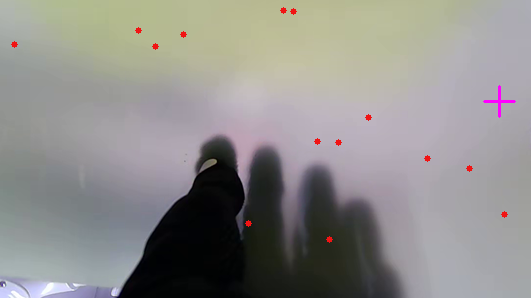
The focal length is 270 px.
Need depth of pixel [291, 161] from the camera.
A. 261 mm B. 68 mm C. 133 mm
C
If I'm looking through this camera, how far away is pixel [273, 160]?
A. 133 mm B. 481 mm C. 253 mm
A
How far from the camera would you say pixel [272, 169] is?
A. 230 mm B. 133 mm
B
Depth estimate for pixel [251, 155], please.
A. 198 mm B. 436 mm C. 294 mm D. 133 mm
D
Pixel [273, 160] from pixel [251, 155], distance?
11 mm
